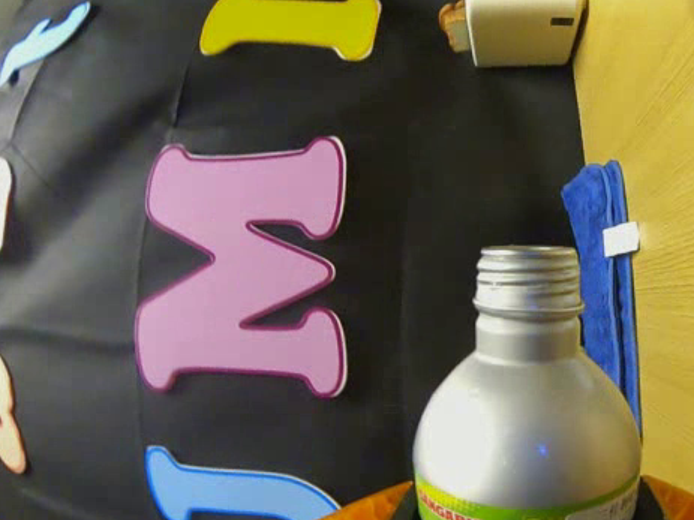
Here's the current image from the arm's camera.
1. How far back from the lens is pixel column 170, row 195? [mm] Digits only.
607
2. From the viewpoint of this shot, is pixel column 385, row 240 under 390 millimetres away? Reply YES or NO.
NO.
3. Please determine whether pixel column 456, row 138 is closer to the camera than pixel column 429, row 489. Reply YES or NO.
NO.
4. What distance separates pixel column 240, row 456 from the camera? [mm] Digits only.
546
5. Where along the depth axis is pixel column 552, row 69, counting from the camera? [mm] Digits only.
525
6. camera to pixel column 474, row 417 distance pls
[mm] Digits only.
96
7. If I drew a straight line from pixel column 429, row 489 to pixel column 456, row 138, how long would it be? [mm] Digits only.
508
